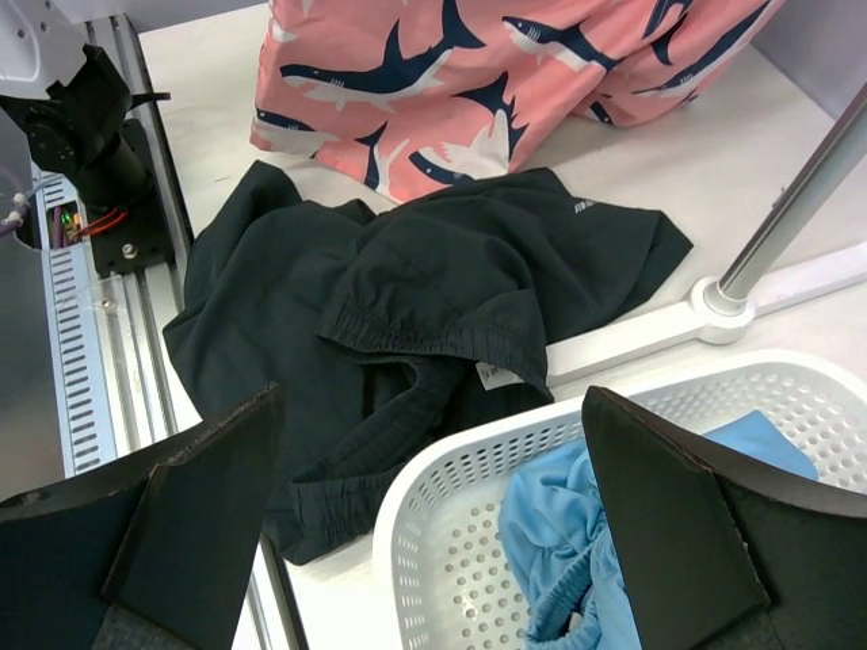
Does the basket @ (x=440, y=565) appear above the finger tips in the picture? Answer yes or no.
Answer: no
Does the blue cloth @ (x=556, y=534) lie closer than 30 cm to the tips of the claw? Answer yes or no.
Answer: yes
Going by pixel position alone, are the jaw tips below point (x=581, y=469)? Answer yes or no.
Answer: no
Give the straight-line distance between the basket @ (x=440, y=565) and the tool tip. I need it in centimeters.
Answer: 27.3 cm
